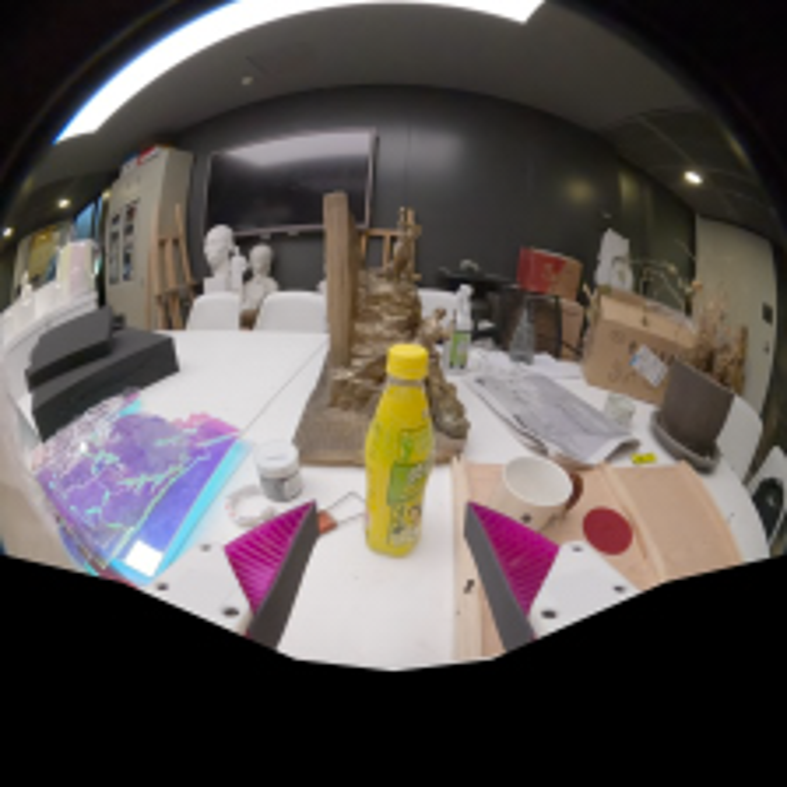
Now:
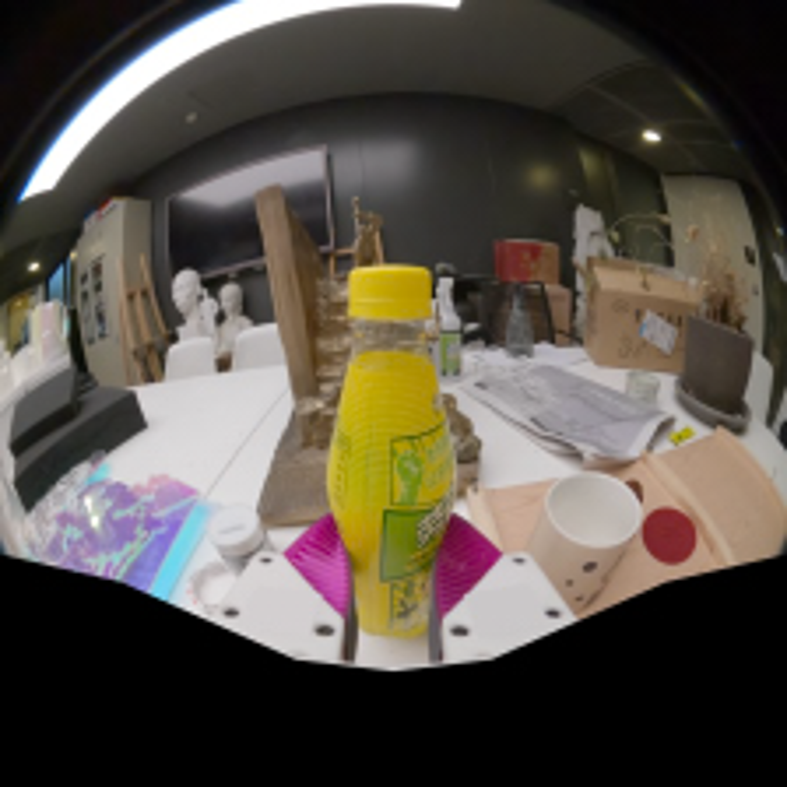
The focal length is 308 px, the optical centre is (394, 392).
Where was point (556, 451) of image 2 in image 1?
[529, 445]
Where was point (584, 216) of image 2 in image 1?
[612, 240]
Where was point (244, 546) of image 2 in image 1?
[282, 471]
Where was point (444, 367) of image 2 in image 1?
[452, 360]
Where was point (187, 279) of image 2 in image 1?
[222, 235]
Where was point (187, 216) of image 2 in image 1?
[229, 173]
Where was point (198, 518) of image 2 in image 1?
[236, 451]
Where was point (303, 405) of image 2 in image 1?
[336, 373]
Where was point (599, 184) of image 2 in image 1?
[633, 211]
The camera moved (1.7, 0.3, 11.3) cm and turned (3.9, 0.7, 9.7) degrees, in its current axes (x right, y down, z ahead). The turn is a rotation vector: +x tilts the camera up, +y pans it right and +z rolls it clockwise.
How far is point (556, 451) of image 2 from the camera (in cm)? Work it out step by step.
Match in image 1: (529, 445)
Lens distortion: too large to triangulate
Depth by eye: about 38.6 cm
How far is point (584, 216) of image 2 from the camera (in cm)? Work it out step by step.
Match in image 1: (612, 240)
Lens distortion: too large to triangulate
Depth by eye: about 166.4 cm
